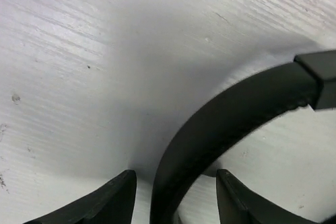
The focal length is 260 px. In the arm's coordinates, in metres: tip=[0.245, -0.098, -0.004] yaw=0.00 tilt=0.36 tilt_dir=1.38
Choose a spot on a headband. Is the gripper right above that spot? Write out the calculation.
Headband: pixel (238, 115)
Where the gripper would land: (175, 174)
Error right in the image ≈ 0.025 m
Error up in the image ≈ 0.048 m
Image right, in the arm's axes = (cos(yaw), sin(yaw)) = (cos(0.00), sin(0.00)) = (1.000, 0.000)
Image up, in the arm's axes = (-sin(yaw), cos(yaw)) = (0.000, 1.000)
Move = error right × image right + error up × image up = 0.025 × (1.000, 0.000) + 0.048 × (0.000, 1.000) = (0.025, 0.048) m
Target = tip + move = (0.245, -0.098) + (0.025, 0.048) = (0.270, -0.050) m
Length of the move = √(0.025² + 0.048²) = 0.054 m
Lined up (within 0.02 m)? 0.054 ≥ 0.02, so no
